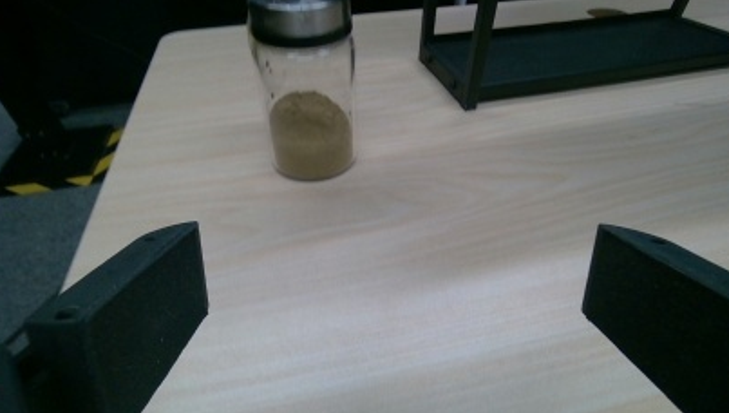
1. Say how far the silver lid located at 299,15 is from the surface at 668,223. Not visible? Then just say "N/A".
258 millimeters.
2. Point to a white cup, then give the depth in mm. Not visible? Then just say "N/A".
N/A
